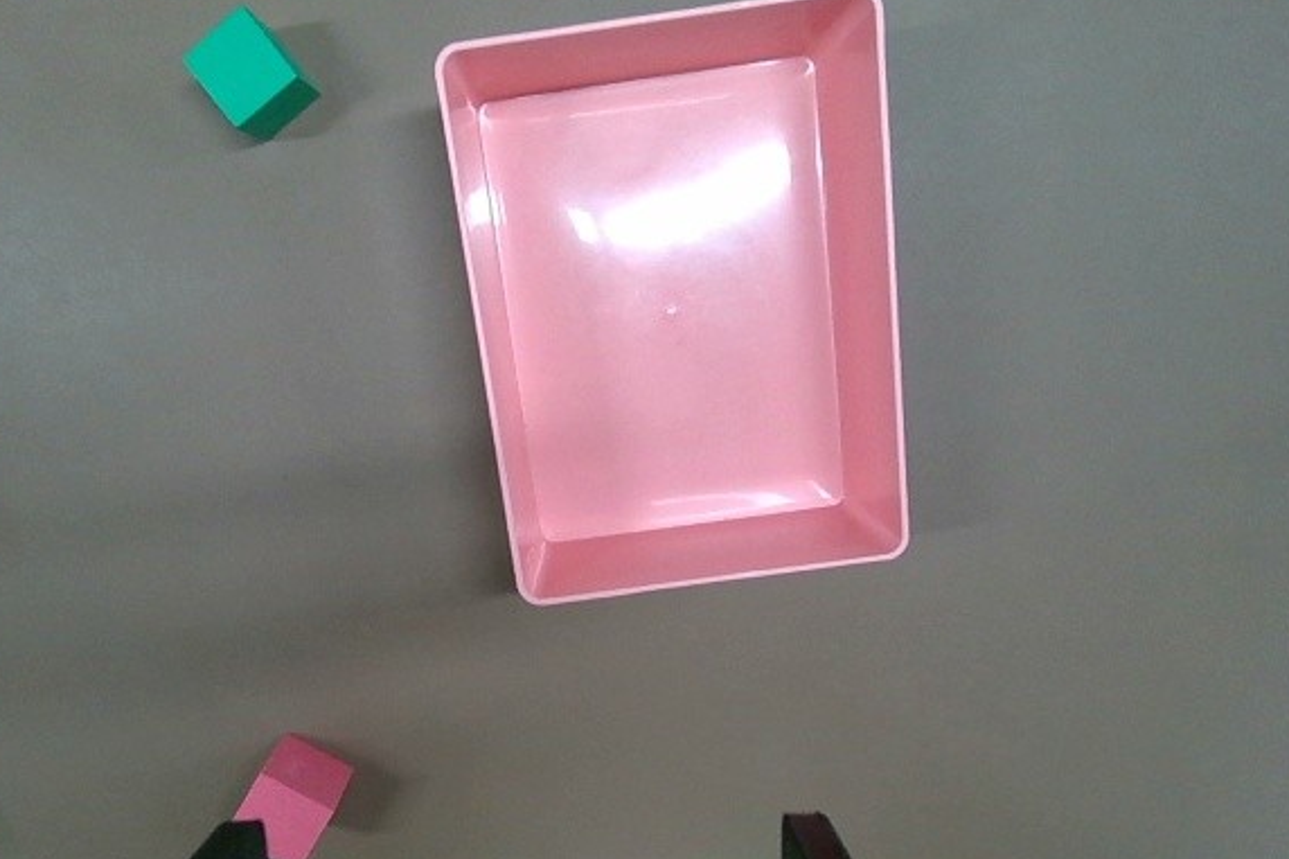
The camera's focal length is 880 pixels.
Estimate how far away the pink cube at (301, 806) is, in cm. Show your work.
Actual span ≈ 5.9 cm
Opposite edges: (255, 780), (328, 822)
Apparent span = sqrt((328 - 255)^2 + (822 - 780)^2) = 84 px
Depth = focal length * actual span / apparent span = 880 * 5.9 / 84 = 61.8 cm
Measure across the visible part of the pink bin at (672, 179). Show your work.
Actual span ≈ 32.2 cm
Opposite edges: (655, 16), (735, 576)
Apparent span = sqrt((735 - 655)^2 + (576 - 16)^2) = 566 px
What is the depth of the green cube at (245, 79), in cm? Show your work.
Actual span ≈ 5.1 cm
Opposite edges: (216, 104), (282, 49)
Apparent span = sqrt((282 - 216)^2 + (104 - 49)^2) = 86 px
Depth = focal length * actual span / apparent span = 880 * 5.1 / 86 = 52.2 cm
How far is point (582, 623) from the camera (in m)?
0.647
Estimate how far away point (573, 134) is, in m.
0.561
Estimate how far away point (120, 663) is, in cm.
65.5
